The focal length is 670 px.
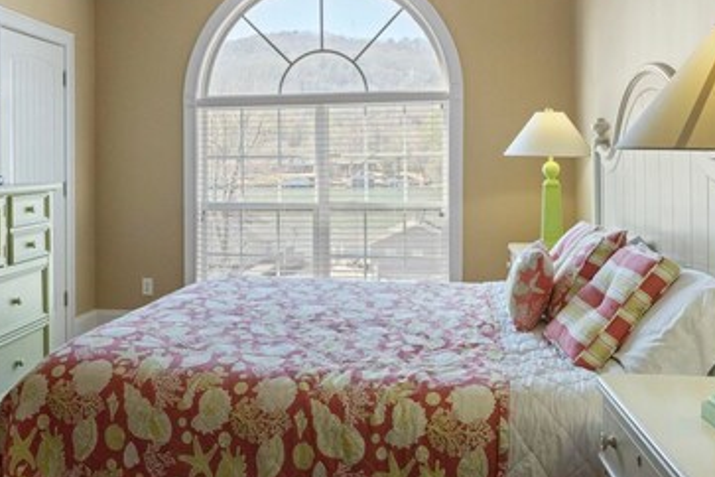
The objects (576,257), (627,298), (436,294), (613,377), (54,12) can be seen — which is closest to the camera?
(613,377)

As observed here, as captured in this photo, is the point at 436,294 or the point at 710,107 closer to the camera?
the point at 710,107

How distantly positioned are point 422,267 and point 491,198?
25.5 inches

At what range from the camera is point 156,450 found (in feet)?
6.08

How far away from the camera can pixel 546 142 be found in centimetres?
354

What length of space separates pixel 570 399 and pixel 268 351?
0.86 metres

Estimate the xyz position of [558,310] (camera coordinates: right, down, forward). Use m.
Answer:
(0.67, 0.23, 2.38)

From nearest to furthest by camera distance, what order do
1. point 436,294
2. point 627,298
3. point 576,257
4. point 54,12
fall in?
point 627,298
point 576,257
point 436,294
point 54,12

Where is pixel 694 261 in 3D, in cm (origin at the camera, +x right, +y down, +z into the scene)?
(105, 6, 224)

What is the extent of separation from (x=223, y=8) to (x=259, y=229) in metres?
1.56

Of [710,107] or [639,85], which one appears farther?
[639,85]

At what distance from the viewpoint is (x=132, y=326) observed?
7.62ft

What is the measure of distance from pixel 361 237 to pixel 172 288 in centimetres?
139

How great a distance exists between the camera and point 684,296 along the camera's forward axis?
6.32ft

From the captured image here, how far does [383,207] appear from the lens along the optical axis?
181 inches

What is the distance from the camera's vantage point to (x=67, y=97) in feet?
14.1

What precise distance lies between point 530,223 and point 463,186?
1.59 feet

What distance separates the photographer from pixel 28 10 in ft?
12.7

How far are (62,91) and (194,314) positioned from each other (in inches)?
98.8

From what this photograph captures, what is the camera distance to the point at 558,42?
4341mm

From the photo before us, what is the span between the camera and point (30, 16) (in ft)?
12.7

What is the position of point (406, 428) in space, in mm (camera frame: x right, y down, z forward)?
(119, 476, 1781)

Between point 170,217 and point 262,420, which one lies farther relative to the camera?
point 170,217
